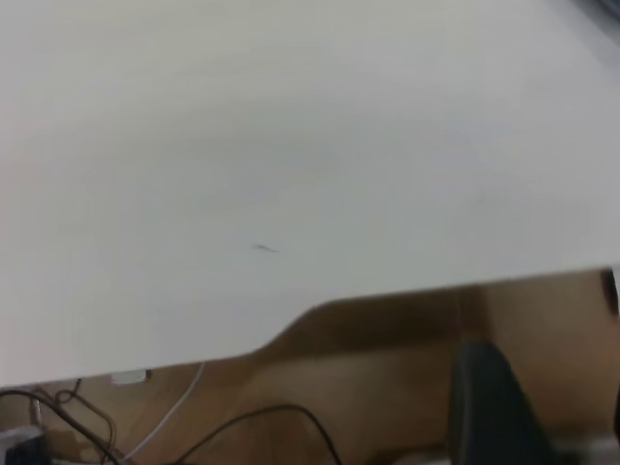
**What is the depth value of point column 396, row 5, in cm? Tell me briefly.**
The scene depth at point column 396, row 5 is 36.4 centimeters.

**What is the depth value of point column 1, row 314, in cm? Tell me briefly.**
The scene depth at point column 1, row 314 is 34.9 centimeters.

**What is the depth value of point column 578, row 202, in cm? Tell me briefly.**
The scene depth at point column 578, row 202 is 36.3 centimeters.

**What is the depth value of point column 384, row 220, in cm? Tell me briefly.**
The scene depth at point column 384, row 220 is 35.9 centimeters.

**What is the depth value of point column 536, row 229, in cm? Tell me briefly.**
The scene depth at point column 536, row 229 is 36.2 centimeters.

